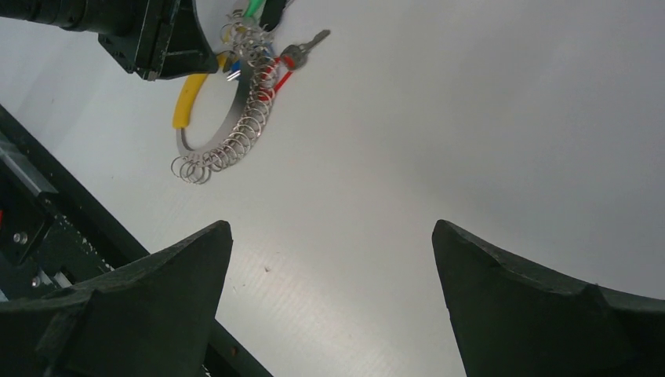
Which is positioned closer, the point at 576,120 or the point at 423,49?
the point at 576,120

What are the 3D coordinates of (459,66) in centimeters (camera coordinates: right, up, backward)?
(10.4, 10.2, -28.1)

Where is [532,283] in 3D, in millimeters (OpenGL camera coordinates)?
(48, -23, -81)

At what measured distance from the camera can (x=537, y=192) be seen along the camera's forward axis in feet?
0.833

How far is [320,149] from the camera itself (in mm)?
306

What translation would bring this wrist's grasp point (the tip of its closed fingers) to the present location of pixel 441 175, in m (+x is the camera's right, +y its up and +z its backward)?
(0.088, 0.028, -0.125)

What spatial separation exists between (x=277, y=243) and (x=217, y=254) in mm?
177

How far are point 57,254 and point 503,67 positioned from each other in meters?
0.491

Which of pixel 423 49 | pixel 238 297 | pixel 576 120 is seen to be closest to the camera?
pixel 576 120

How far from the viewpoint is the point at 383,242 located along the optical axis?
0.921 feet

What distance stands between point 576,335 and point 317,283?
0.801ft

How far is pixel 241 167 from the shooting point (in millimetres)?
326

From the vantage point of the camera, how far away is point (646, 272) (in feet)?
0.755

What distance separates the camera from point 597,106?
250 mm

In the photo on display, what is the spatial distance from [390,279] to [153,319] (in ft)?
0.709

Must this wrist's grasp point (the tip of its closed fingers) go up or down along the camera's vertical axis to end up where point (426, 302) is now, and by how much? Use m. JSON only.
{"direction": "down", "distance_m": 0.073}

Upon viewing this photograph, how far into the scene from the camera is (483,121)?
0.271 m

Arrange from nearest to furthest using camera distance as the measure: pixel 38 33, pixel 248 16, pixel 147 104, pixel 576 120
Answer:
1. pixel 576 120
2. pixel 248 16
3. pixel 147 104
4. pixel 38 33

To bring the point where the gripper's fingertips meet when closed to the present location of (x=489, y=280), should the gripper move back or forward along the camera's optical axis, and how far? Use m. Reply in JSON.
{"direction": "back", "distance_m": 0.054}

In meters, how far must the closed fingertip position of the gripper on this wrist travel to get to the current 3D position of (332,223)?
0.146

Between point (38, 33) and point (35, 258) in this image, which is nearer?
point (35, 258)

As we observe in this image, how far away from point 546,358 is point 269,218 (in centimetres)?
26.3

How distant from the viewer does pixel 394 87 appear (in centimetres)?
29.4

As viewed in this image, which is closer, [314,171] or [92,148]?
[314,171]

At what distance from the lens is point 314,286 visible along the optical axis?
0.293 m

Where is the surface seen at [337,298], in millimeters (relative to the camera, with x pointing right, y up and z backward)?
(2, -93, -286)

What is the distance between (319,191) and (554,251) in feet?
0.621
